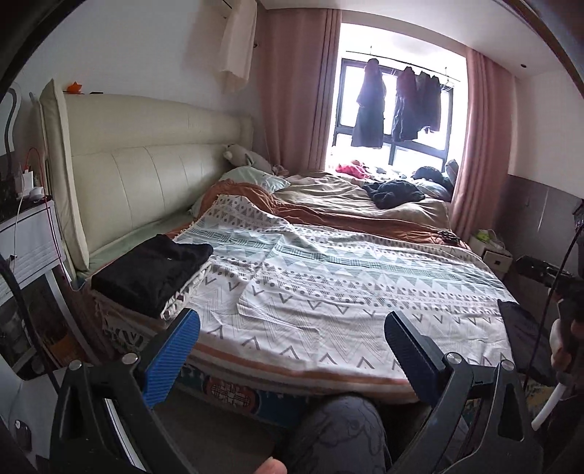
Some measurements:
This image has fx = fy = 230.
> Give me the direct distance from the patterned white blanket located at (x=347, y=287) to the crumpled dark garment located at (x=395, y=193). Use m. Tell me briefly.
Looks like 1.17 m.
> Depth estimate for the cream headboard located at (x=145, y=182), please. Use m. Tell me briefly.
Roughly 0.81 m.
> how far away is the folded black garment located at (x=153, y=272) from the spot at pixel (x=315, y=86)
Use m. Tell me briefly.
About 1.92 m, straight-line.
> Is the patterned white blanket located at (x=347, y=287) more distant from the camera than 1 m?
No
> Estimate depth: the folded black garment located at (x=153, y=272). Use m. Tell me briefly.
About 0.48 m.
> I want to know how far the crumpled dark garment located at (x=395, y=193) is from the camera. Use m. Tell me briefly.
The camera is 1.52 m from the crumpled dark garment located at (x=395, y=193).
> From where this photo was taken, how far away is the spot at pixel (x=450, y=170), in m? Tell me briefly.
1.76 m from the camera.
> From where this photo was taken, how far away is the spot at pixel (x=315, y=86), in m? Tell me briefly.
I'd estimate 1.59 m.
